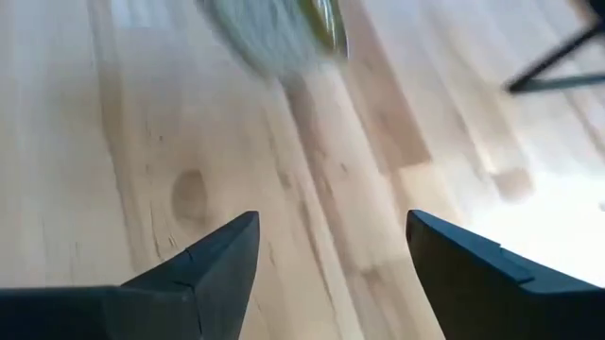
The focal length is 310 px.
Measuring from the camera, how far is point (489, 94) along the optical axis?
248mm

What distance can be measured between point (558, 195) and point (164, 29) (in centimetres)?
29.8

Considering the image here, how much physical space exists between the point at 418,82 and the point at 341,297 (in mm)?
163

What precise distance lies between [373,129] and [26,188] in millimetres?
183

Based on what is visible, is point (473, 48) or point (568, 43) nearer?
point (568, 43)

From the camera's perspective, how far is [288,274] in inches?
6.01

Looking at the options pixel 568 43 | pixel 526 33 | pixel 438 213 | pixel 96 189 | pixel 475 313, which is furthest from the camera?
pixel 526 33

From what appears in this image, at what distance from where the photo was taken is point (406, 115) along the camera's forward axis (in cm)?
21.4

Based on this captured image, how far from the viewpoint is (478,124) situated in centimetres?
23.2

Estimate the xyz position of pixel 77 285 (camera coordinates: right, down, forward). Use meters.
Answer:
(-0.096, 0.048, 0.126)

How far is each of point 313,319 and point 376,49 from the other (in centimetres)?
18.8

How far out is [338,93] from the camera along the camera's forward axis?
203mm

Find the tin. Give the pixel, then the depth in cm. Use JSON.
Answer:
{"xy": [283, 27], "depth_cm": 21.0}

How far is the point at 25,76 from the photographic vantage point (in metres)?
0.149

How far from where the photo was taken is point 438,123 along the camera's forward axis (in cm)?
22.0

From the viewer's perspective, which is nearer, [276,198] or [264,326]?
[264,326]

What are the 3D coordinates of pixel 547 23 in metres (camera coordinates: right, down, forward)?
(0.249, -0.154, 0.318)

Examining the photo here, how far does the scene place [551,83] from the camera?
28.1 centimetres
